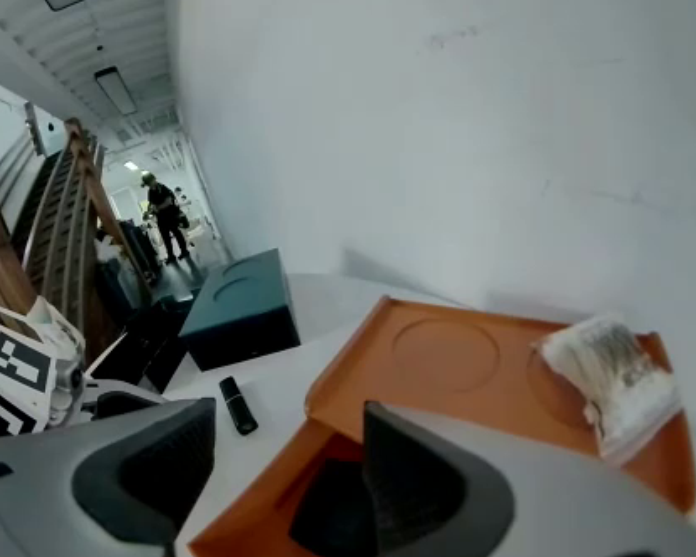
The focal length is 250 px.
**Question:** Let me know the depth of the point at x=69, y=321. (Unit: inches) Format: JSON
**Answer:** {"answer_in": 41.3}

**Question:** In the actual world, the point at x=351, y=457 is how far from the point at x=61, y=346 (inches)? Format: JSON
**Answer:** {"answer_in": 53.2}

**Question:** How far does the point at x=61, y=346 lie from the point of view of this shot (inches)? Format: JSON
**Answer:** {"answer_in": 25.9}

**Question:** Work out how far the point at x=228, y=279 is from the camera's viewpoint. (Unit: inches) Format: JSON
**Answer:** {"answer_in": 16.0}

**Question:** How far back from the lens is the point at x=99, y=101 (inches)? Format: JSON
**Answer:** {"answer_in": 70.4}

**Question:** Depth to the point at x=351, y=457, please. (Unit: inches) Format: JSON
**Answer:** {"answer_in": 6.9}

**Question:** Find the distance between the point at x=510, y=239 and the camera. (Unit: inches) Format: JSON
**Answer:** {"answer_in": 10.3}

